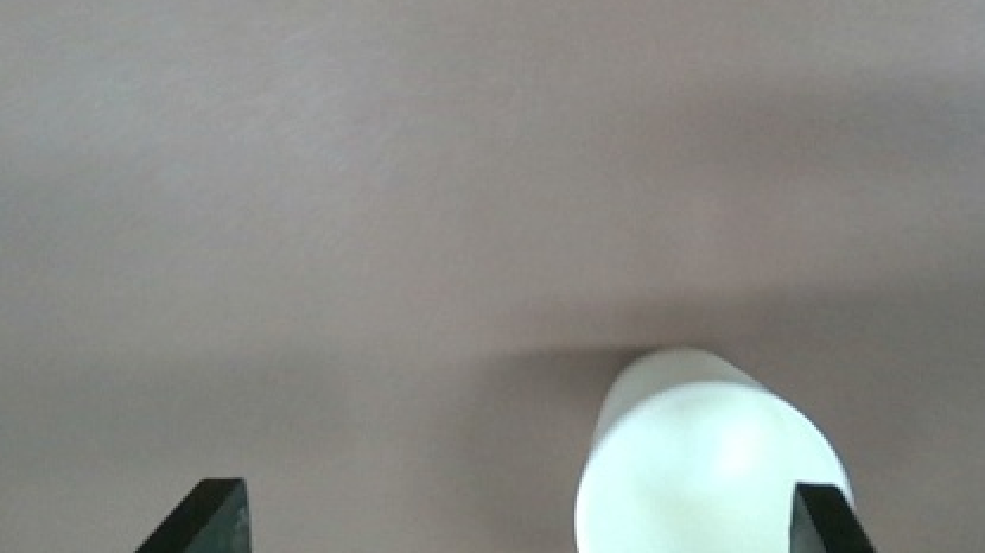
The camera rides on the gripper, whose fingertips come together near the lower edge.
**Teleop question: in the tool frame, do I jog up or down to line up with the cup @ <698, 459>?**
down

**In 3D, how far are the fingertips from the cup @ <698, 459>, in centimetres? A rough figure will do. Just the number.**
15

